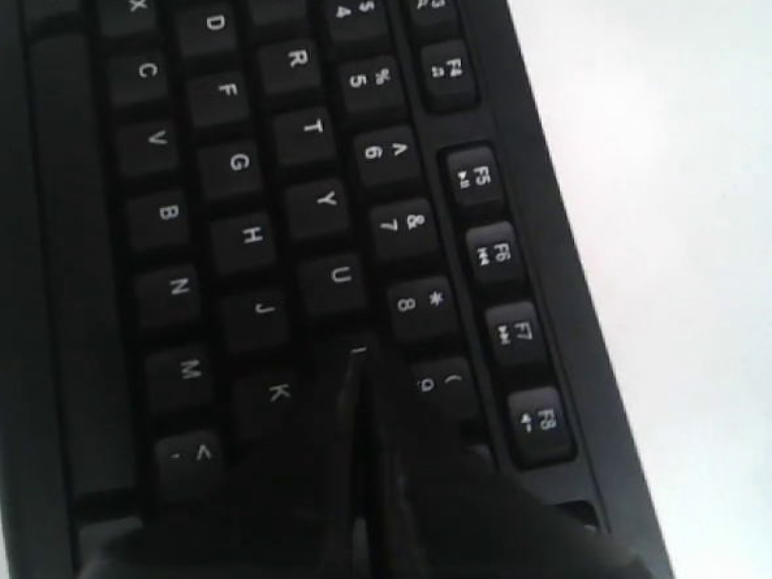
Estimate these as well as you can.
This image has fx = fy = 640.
**how do i move the hand so it points straight at the keyboard at column 246, row 172, left/right and up/down**
left: 2.7 cm, up: 3.7 cm

**From where this photo was taken, how far away is the keyboard at column 246, row 172?**
15.5 cm

